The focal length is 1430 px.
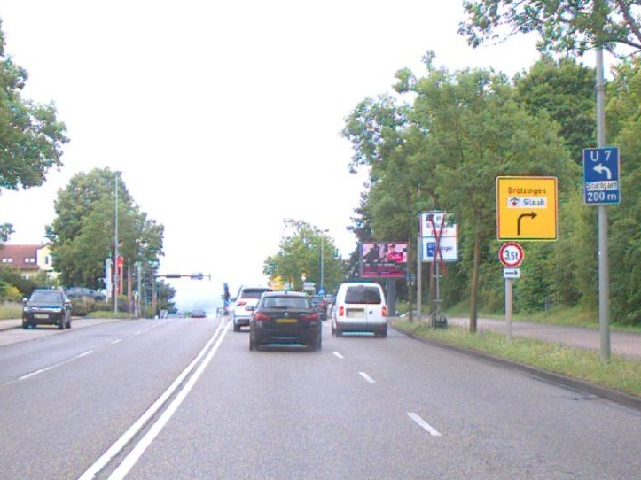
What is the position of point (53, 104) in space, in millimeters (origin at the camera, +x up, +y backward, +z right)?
(3519, -39068, -7268)

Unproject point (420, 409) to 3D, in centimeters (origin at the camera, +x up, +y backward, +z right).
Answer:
(-210, -1856, 131)

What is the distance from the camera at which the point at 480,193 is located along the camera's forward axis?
129 feet

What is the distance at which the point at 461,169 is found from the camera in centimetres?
3969

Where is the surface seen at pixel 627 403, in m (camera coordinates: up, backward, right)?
(-2.19, -20.06, 4.31)

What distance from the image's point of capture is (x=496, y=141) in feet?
131

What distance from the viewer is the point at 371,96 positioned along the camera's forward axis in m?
51.5

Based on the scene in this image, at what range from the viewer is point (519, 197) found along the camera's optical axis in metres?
35.3

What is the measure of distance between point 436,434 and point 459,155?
26.1 meters

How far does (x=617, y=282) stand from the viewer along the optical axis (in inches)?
2023

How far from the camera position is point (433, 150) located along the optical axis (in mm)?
40822

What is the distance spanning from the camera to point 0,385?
2419 centimetres

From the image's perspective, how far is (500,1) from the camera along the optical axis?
2215 cm

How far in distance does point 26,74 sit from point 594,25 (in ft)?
54.7

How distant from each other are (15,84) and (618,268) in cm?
2621

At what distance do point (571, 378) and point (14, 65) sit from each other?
592 inches
